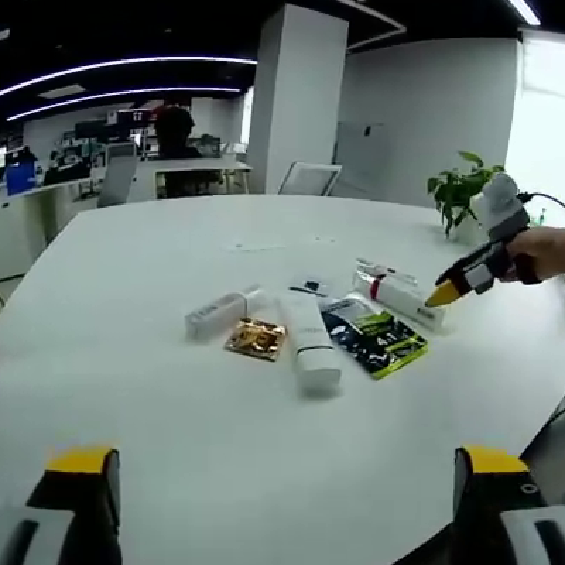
If a text caption were centered exactly between the gold packet at x=257, y=339 and the plant at x=452, y=188, on which side of the caption would the gold packet at x=257, y=339 be: right or left? -> left
Compared with the plant at x=452, y=188, does the gold packet at x=257, y=339 need the focus ring turned more toward minimum focus? -> yes
Which piece, right or left, would the plant at x=452, y=188 land in if the picture were sliced top to bottom at a point between the plant at x=452, y=188 and the gold packet at x=257, y=339? -> right
Comparing closeness to the camera, which of these claims is accurate: the plant at x=452, y=188 is nearer or the small white bottle at x=317, y=367 is nearer? -> the small white bottle is nearer
